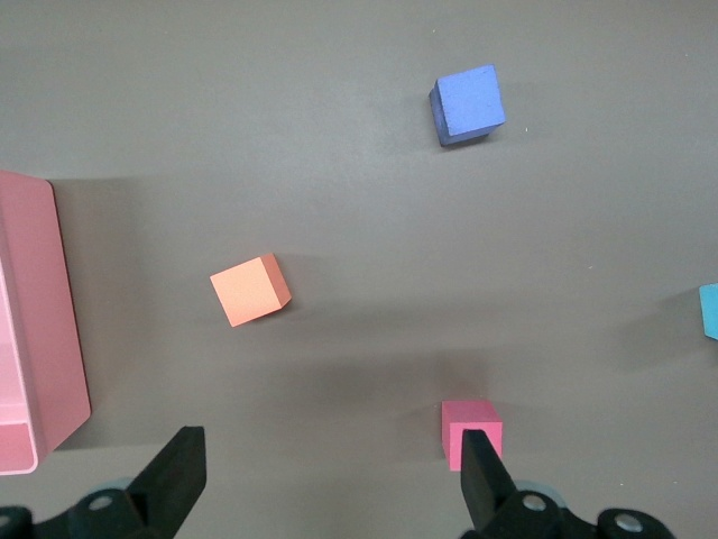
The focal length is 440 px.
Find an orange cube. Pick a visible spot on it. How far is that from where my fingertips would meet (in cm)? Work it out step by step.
Where the fingertips would meet: at (335, 438), depth ≈ 16.4 cm
Orange cube: at (252, 291), depth ≈ 46.5 cm
Forward = object depth - fingertip depth = 46.5 - 16.4 = 30.1 cm
Right of the fingertips ≈ -10.7 cm
Down from the fingertips ≈ -4.4 cm
Straight-line distance = sqrt(forward^2 + right^2 + down^2) = sqrt(30.1^2 + (-10.7)^2 + (-4.4)^2) = 32.2 cm
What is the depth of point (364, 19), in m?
0.48
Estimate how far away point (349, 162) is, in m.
0.51
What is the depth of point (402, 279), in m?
0.52
